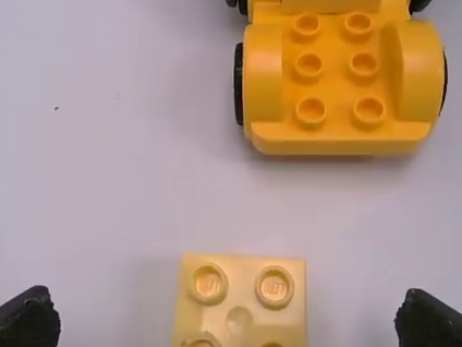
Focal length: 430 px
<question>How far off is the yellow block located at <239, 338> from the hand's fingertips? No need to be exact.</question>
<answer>1 centimeter</answer>
